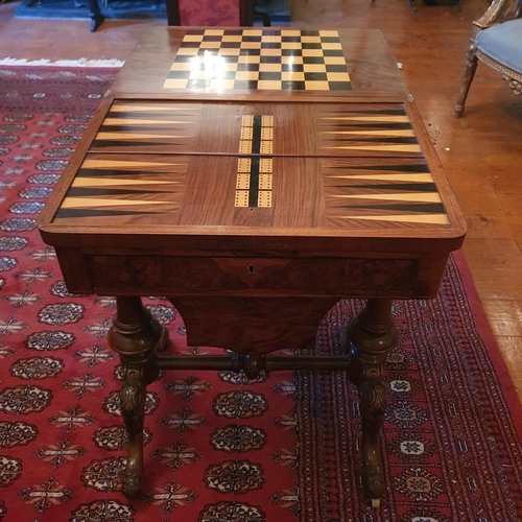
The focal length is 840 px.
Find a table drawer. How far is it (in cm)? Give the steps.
Location: (251, 275)
Endpoints: (88, 271), (417, 275)
Span in pixels = sqrt((417 - 88)**2 + (275 - 271)**2) = 329 px
Physical span ~ 47.7 cm
Depth = focal length * physical span / span in pixels = 840 * 47.7 / 329 = 121.8 cm
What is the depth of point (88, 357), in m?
1.746
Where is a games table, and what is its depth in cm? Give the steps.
Location: (256, 212)
Endpoints: (47, 204), (465, 229)
Span in pixels = sqrt((465 - 47)**2 + (229 - 204)**2) = 419 px
Physical span ~ 65.2 cm
Depth = focal length * physical span / span in pixels = 840 * 65.2 / 419 = 130.7 cm
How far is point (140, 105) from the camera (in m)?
1.480
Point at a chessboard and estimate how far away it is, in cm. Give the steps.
Location: (259, 60)
Endpoints: (173, 62), (345, 60)
Span in pixels = sqrt((345 - 173)**2 + (62 - 60)**2) = 172 px
Physical span ~ 34.3 cm
Depth = focal length * physical span / span in pixels = 840 * 34.3 / 172 = 167.5 cm
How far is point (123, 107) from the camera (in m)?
1.473
